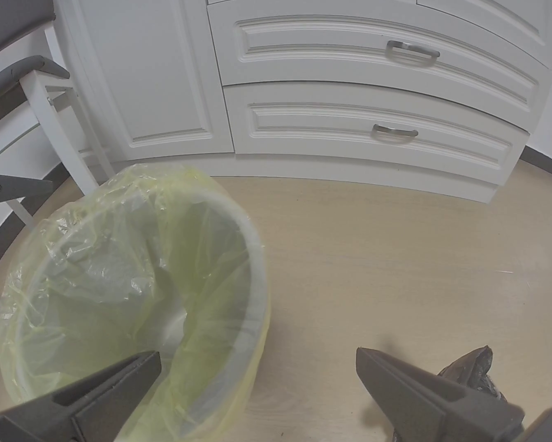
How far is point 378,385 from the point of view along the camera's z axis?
0.068 meters

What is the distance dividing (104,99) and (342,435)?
924 mm

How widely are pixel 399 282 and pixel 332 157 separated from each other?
0.342 meters

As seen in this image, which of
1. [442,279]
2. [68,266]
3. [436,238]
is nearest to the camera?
[68,266]

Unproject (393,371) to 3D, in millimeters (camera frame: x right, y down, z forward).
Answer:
(45, 53, 62)

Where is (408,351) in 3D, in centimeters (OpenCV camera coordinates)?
(22.3, 20.4, 28.1)

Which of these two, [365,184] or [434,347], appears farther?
[365,184]

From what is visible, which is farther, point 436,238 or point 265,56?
point 436,238

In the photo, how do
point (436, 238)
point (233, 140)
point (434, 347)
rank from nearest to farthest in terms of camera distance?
point (434, 347) < point (436, 238) < point (233, 140)

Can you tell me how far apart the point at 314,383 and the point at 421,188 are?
1.892 ft

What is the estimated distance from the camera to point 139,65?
40.6 centimetres

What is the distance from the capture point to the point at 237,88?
0.449 metres

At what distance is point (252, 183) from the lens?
0.613 m

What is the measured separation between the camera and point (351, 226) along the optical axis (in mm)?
478

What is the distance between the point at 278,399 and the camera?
0.245 m

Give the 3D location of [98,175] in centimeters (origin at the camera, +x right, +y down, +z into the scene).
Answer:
(-70.9, -20.4, 69.0)

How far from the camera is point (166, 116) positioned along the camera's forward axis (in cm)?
51.1

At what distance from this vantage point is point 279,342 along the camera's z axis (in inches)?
12.09

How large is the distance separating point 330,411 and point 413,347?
0.560ft

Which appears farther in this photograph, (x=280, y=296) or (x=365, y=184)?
(x=365, y=184)

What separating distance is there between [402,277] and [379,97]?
377mm

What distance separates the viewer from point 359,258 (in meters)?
0.416

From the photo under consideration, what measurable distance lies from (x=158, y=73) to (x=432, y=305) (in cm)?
77.8
